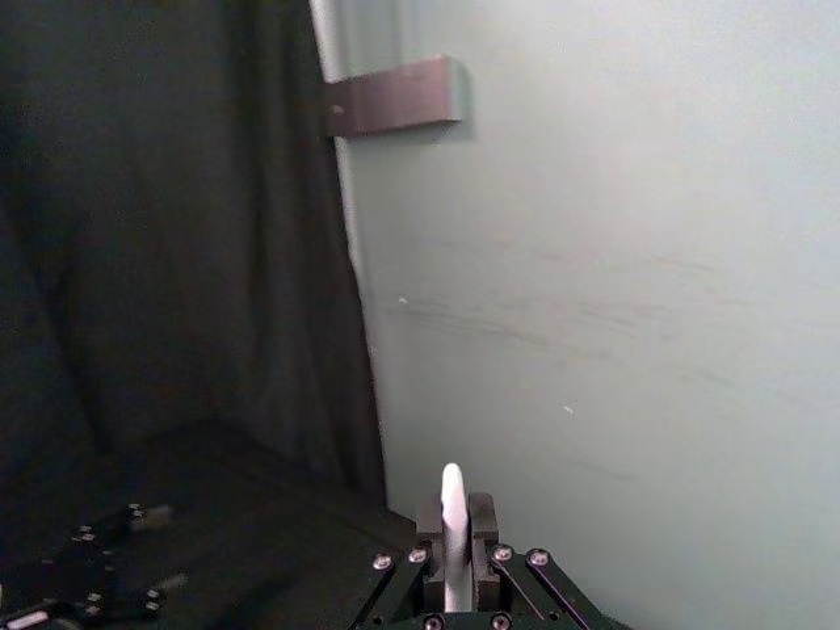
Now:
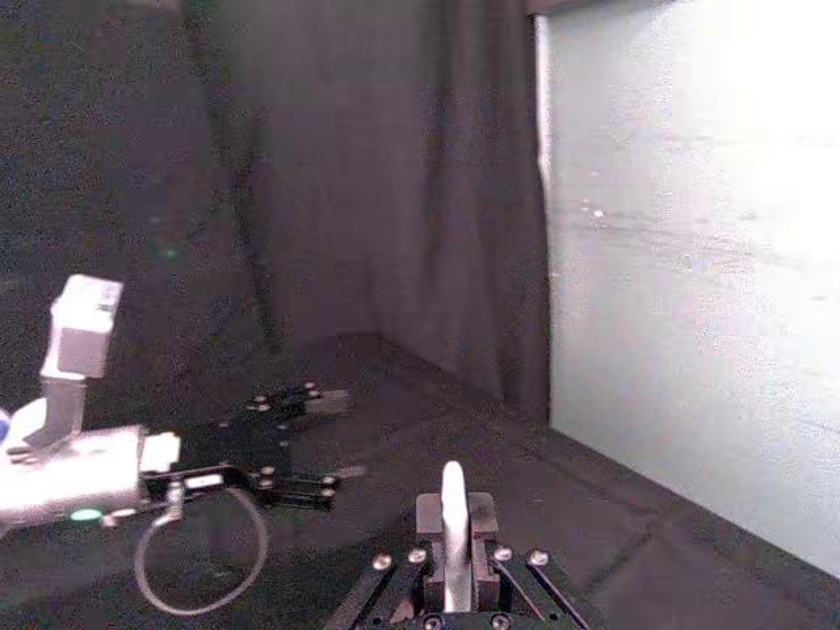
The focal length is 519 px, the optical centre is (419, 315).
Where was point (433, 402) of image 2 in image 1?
[262, 488]
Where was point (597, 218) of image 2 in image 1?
[404, 301]
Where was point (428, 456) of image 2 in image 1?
[251, 548]
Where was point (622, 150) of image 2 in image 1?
[417, 247]
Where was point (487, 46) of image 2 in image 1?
[297, 157]
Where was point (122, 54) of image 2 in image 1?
out of view
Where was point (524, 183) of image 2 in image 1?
[340, 272]
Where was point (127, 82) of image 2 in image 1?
out of view
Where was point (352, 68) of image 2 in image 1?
[168, 178]
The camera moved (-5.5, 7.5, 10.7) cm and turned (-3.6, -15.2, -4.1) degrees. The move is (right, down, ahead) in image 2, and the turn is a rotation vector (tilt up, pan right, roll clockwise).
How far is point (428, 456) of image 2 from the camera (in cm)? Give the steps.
In image 1: (251, 548)
Lens distortion: small
Without the rotation = (251, 548) rotated by (3.6, 15.2, 4.1) degrees = (383, 492)
Shift in x = 383 - 428 = -45 px
Pixels from centre = 383 - 419 = -36 px
Depth = (focal length × move right - pixels from centre × move ahead) / shift = (519 × (-5.5) - (-36) × 10.7) / (-45) = (-2854.5 - (-385.2)) / (-45) = -2469.3 / (-45) = 54.9 cm
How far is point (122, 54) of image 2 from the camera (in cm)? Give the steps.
In image 1: out of view, so can't triangulate
Depth by eye ≈ 62.5 cm
